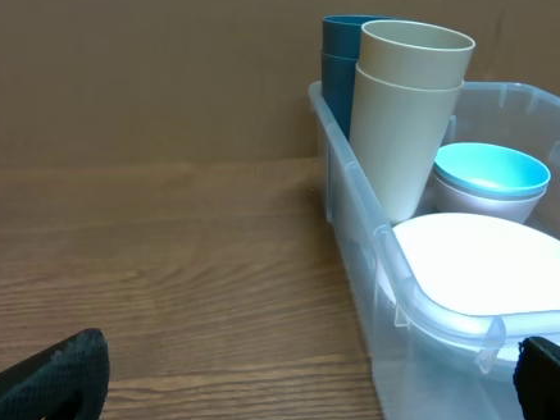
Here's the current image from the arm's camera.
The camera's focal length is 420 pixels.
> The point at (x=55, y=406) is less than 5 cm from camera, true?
No.
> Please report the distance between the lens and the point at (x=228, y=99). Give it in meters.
0.573 m or so.
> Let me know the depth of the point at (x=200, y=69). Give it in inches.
Roughly 21.7 in.
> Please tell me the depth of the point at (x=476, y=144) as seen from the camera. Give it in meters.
About 0.479 m from the camera.
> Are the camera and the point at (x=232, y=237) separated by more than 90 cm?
No.
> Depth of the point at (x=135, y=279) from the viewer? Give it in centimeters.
I'd estimate 38.4 cm.
